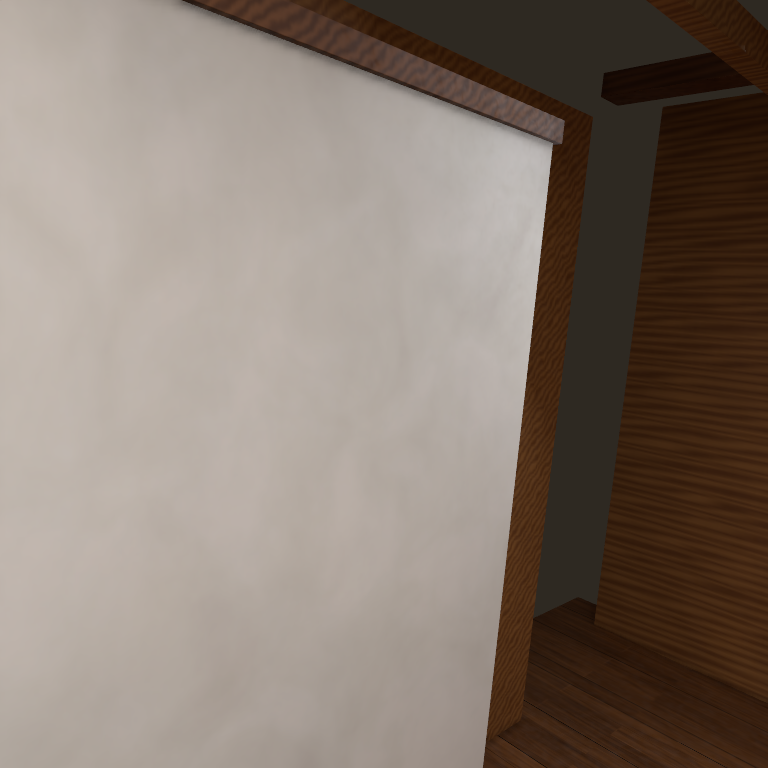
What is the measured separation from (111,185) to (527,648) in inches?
119.41

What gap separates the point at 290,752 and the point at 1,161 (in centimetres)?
150.3

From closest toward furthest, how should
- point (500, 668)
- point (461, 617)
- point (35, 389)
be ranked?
point (35, 389) < point (461, 617) < point (500, 668)

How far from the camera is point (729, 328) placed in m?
3.893

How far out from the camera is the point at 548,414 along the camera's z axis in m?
3.197

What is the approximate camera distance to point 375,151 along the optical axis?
160.7cm

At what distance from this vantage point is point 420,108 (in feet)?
5.528

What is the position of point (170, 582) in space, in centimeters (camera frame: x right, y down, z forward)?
(-44.9, 41.7, 141.0)

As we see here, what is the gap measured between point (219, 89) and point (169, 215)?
0.271 m

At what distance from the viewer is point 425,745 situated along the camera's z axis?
6.952 feet

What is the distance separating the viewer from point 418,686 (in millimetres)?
2047

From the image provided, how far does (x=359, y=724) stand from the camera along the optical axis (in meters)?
1.889

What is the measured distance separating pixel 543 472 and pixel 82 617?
93.64 inches

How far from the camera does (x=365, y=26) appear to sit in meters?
2.119

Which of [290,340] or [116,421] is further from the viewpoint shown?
[290,340]

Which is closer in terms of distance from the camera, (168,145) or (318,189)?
(168,145)

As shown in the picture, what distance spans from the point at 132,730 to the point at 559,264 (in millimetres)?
2479

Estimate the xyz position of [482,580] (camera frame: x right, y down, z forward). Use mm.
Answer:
(322, 643, 2193)

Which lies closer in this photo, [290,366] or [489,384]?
[290,366]

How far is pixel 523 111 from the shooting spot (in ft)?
6.341

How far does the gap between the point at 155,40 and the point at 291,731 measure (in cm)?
160.1

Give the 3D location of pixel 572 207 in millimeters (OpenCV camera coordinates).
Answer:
(862, -807, 3065)

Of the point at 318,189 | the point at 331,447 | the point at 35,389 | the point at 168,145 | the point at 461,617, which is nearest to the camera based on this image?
the point at 35,389
